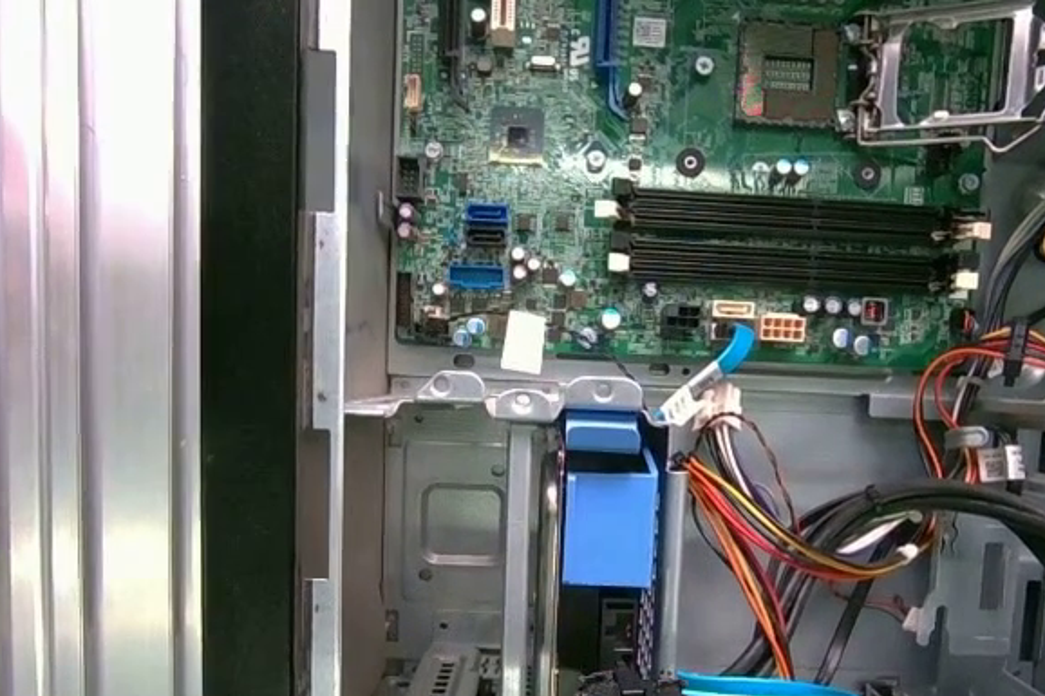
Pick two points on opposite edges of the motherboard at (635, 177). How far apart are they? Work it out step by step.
True size ≈ 24.3 cm
Edge pixels: (396, 171), (978, 188)
Size in the image = √((978 − 396)² + (188 − 171)²) = 582 px
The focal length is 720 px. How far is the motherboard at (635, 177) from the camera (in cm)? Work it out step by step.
Distance from the camera = focal length × true size ÷ size in the image = 720 × 24.3 ÷ 582 = 30.1 cm
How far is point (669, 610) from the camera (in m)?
0.177
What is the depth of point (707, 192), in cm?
29.7
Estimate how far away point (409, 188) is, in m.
0.288
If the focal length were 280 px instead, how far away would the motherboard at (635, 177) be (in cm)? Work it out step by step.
Distance from the camera = focal length × true size ÷ size in the image = 280 × 24.3 ÷ 582 = 11.7 cm
